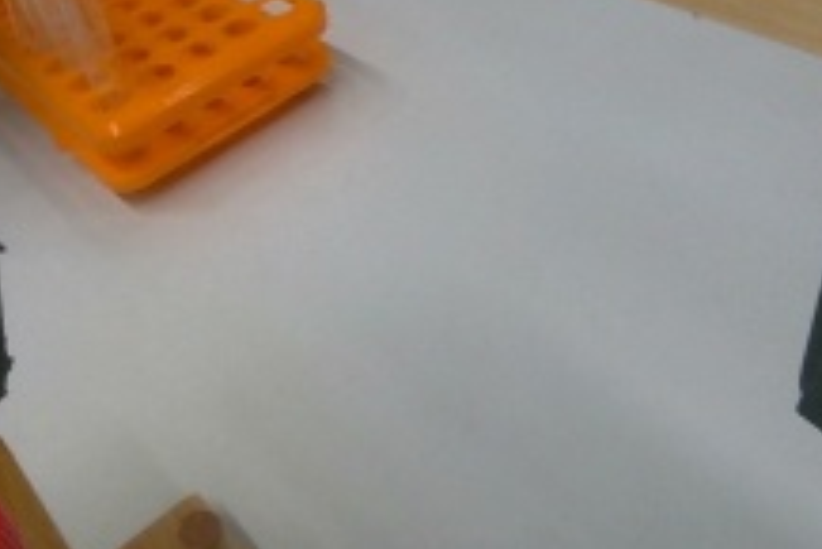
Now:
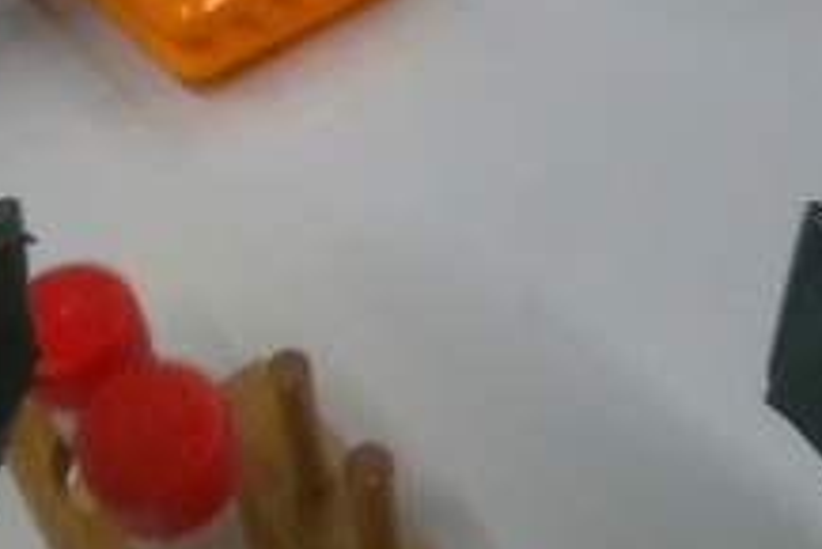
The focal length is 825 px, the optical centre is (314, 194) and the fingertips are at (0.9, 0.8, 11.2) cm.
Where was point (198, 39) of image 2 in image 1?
[132, 152]
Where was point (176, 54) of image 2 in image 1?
[110, 169]
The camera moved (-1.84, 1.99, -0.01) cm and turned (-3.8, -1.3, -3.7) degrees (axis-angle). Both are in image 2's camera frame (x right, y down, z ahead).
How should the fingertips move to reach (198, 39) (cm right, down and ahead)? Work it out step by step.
In image 1: (132, 152)
Lens distortion: small
Without the rotation = (132, 152) rotated by (3.8, 1.3, 3.7) degrees = (155, 86)
Shift in y = 86 - 39 = 47 px
Pixels from centre = 86 - 194 = -108 px
Depth = (focal length × move down - pixels from centre × move ahead) / shift = (825 × 1.99 - (-108) × (-0.01)) / 47 = (1641.75 - 1.08) / 47 = 1640.67 / 47 = 34.9 cm
Right of the camera = (x - centre x) × depth / focal length = (198 - 314) × 34.9 / 825 = -4.9 cm
Down from the camera = (y - centre y) × depth / focal length = (39 - 194) × 34.9 / 825 = -6.6 cm
From the fingertips = (right, down, depth) - fingertips = (-4.9, -6.6, 34.9) - (0.9, 0.8, 11.2) = (-5.8, -7.4, 23.7) cm
Would closing now pinch that exact spot? no
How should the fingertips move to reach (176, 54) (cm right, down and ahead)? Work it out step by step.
In image 1: (110, 169)
Lens distortion: small
Without the rotation = (110, 169) rotated by (3.8, 1.3, 3.7) degrees = (133, 102)
Shift in y = 102 - 54 = 48 px
Pixels from centre = 102 - 194 = -92 px
Depth = (focal length × move down - pixels from centre × move ahead) / shift = (825 × 1.99 - (-92) × (-0.01)) / 48 = (1641.75 - 0.92) / 48 = 1640.83 / 48 = 34.2 cm
Right of the camera = (x - centre x) × depth / focal length = (176 - 314) × 34.2 / 825 = -5.7 cm
Down from the camera = (y - centre y) × depth / focal length = (54 - 194) × 34.2 / 825 = -5.8 cm
From the fingertips = (right, down, depth) - fingertips = (-5.7, -5.8, 34.2) - (0.9, 0.8, 11.2) = (-6.6, -6.6, 23.0) cm
Would closing now pinch that exact spot? no
